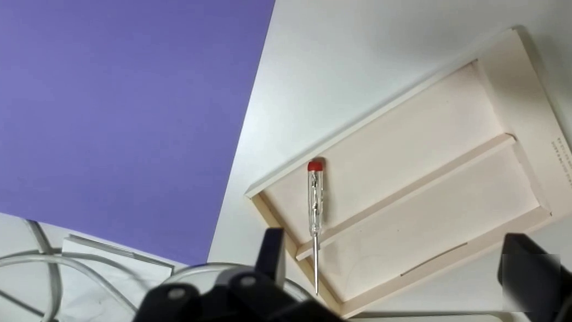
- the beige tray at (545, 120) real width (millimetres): 187
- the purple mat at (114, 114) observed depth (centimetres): 41
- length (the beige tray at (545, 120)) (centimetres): 29
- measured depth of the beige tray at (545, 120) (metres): 0.36
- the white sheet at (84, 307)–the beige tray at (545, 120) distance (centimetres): 54
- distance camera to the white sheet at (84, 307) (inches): 19
